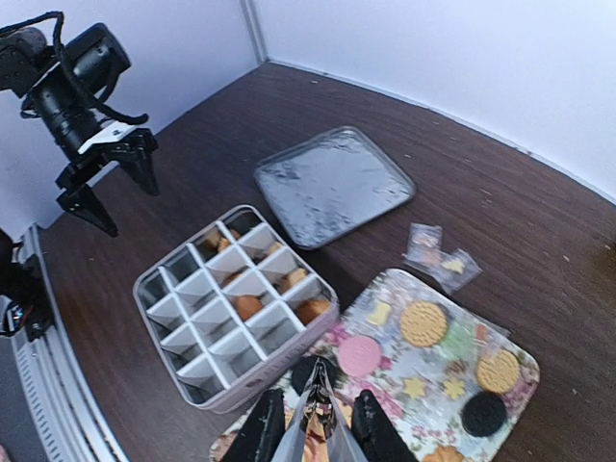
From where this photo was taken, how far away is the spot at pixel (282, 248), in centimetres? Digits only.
35.2
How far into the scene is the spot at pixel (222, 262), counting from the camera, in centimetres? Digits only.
36.0
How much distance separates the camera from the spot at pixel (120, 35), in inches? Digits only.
20.4
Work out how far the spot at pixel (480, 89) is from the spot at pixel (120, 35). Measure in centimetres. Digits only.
70.9
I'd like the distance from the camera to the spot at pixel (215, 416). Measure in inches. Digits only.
11.8
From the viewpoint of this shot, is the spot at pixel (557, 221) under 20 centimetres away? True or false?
False.
